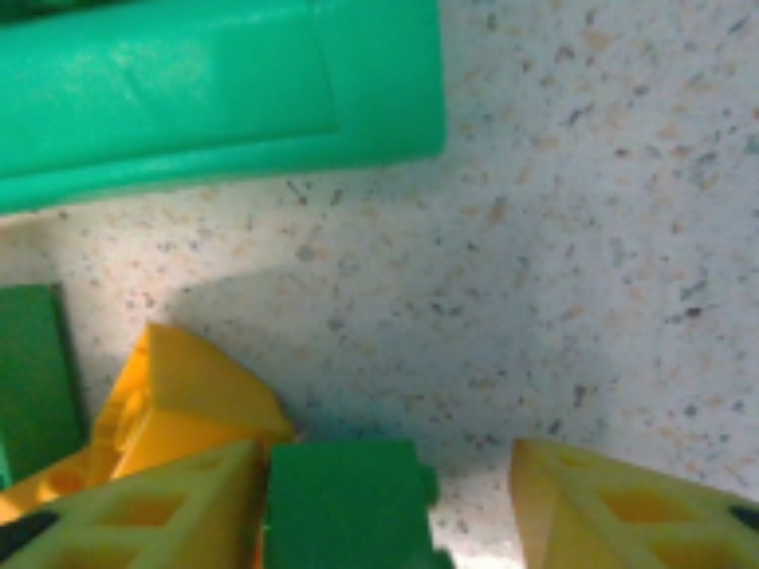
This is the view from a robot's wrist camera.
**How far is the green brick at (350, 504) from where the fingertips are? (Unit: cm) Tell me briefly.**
The Euclidean distance from the gripper fingertips to the green brick at (350, 504) is 1.5 centimeters.

